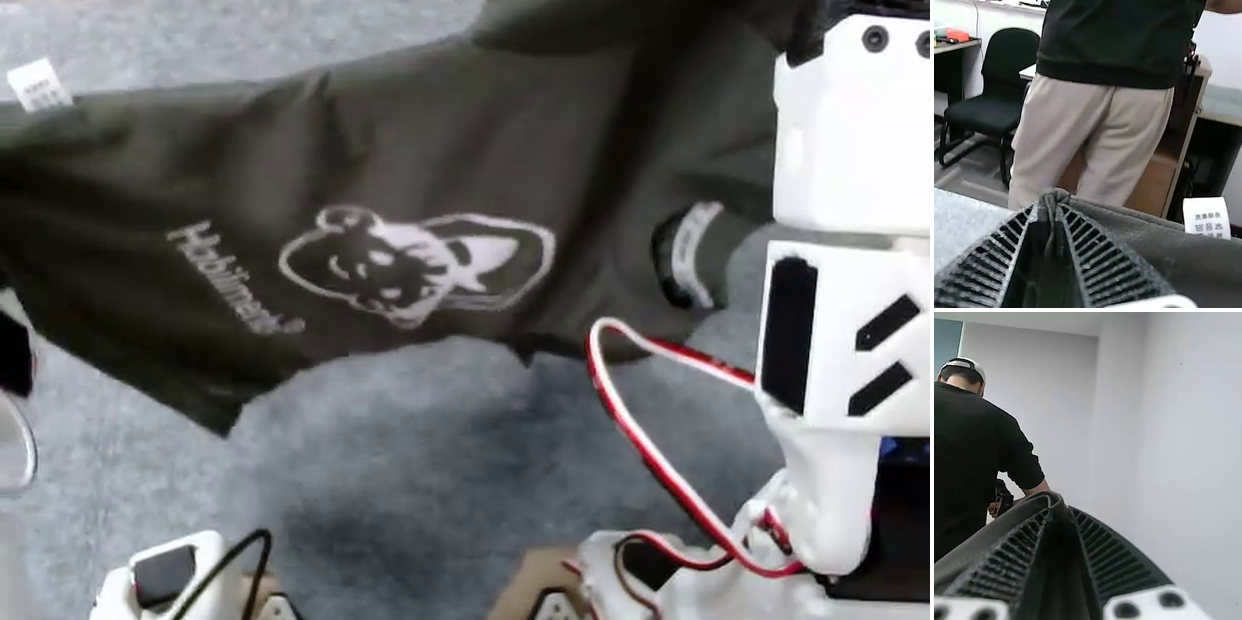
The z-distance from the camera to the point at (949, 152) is 2.07 m.
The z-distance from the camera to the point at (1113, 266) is 0.09 m.
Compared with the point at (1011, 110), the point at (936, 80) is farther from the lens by 0.37 m.
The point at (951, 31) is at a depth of 1.93 m.
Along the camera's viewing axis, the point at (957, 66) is 2.10 m out.
